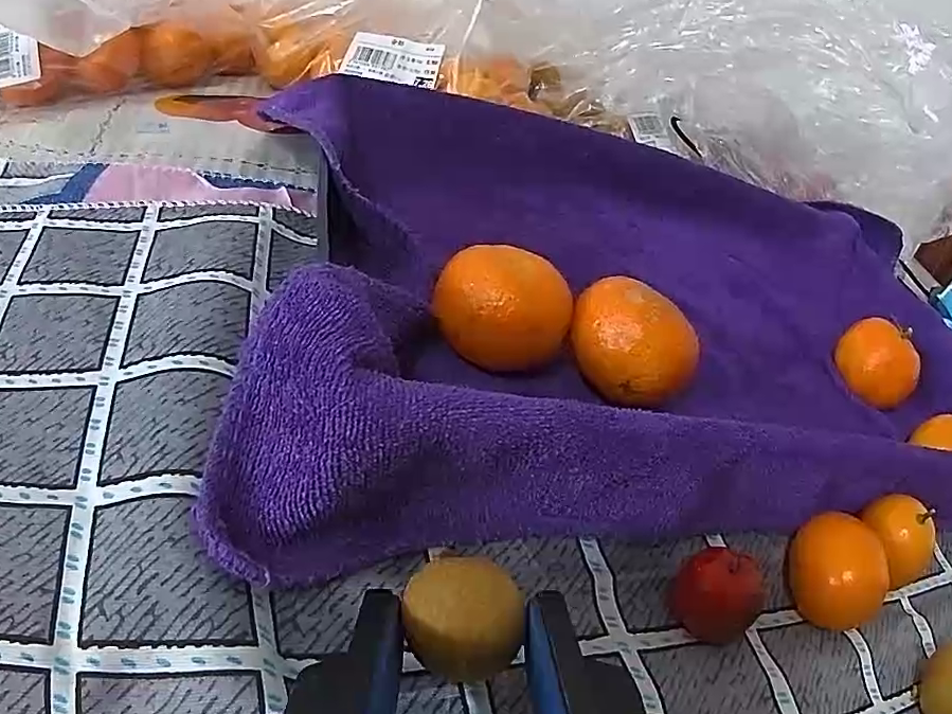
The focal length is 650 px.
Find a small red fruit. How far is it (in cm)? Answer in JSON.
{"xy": [716, 590], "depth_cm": 14.6}
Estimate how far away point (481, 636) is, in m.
0.11
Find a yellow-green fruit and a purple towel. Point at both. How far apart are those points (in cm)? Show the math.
Yellow-green fruit: at (463, 609), depth ≈ 11.1 cm
Purple towel: at (357, 442), depth ≈ 12.3 cm
Difference across the image ≈ 3.5 cm
Depth difference = 12.3 - 11.1 = 1.2 cm
Straight-line distance = √(difference across the image² + depth difference²) = √(3.5² + 1.2²) = 3.7 cm
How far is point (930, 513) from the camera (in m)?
0.17
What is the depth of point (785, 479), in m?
0.17
